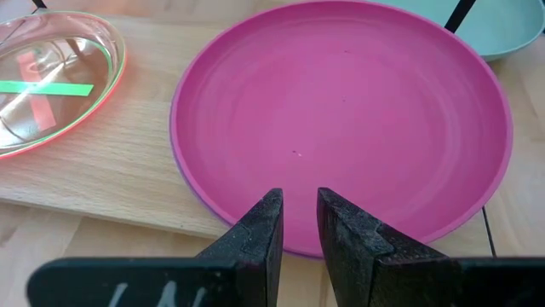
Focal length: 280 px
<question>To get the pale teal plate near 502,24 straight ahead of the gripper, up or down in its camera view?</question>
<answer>Needs to go up.</answer>
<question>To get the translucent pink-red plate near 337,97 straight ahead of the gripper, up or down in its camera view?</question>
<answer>Needs to go up.</answer>
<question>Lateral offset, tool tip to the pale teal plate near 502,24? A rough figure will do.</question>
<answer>24 cm right to line up with the pale teal plate near 502,24.</answer>
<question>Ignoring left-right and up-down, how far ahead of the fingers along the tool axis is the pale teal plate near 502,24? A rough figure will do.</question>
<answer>The pale teal plate near 502,24: 24 cm.</answer>
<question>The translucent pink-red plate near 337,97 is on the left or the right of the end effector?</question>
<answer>right</answer>
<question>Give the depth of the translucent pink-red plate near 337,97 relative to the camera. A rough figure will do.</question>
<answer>Close to 20 cm.</answer>
